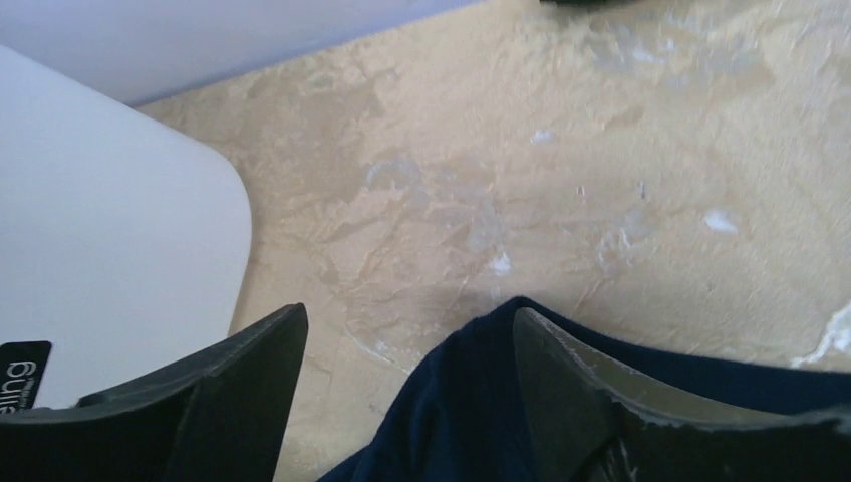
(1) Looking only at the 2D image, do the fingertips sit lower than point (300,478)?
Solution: no
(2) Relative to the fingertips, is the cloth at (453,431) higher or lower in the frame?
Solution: lower
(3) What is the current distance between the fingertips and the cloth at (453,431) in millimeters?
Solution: ~55 millimetres
